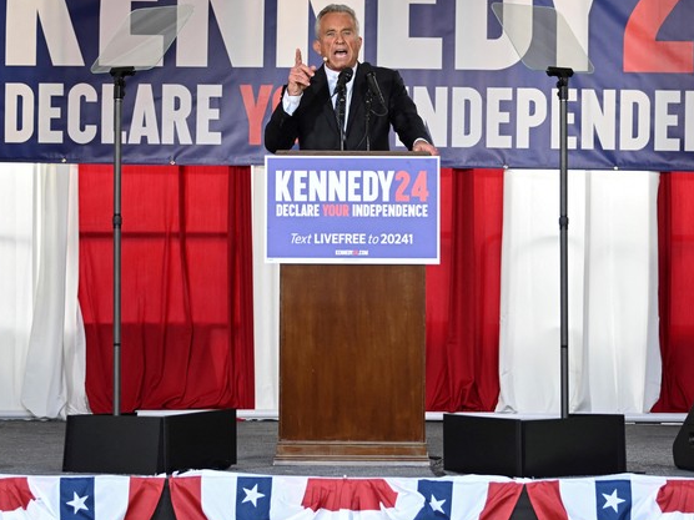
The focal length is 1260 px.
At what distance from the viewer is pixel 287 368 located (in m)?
4.40

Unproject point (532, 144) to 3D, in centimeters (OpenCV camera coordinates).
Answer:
(98, -61, 667)

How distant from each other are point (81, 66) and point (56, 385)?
5.93 feet

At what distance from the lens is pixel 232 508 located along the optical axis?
13.2 ft

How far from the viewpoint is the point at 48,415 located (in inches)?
279

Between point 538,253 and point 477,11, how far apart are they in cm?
142

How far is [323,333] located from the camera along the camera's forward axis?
441cm

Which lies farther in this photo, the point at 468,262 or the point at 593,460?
the point at 468,262

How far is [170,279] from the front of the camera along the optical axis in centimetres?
719

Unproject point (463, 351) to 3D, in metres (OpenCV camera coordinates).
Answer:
(0.67, 0.52, 7.24)

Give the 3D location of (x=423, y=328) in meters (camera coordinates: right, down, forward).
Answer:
(0.27, 0.24, 4.40)

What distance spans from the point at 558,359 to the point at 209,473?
352cm

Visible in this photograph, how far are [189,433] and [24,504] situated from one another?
0.58 meters

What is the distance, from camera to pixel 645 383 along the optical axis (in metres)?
7.21

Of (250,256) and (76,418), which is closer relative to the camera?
(76,418)

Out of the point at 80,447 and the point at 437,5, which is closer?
the point at 80,447

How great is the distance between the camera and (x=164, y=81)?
664 centimetres

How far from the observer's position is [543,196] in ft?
23.5

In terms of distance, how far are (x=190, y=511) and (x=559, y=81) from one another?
197 centimetres

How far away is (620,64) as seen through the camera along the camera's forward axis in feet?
21.9

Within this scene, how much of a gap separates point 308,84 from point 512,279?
3045 mm
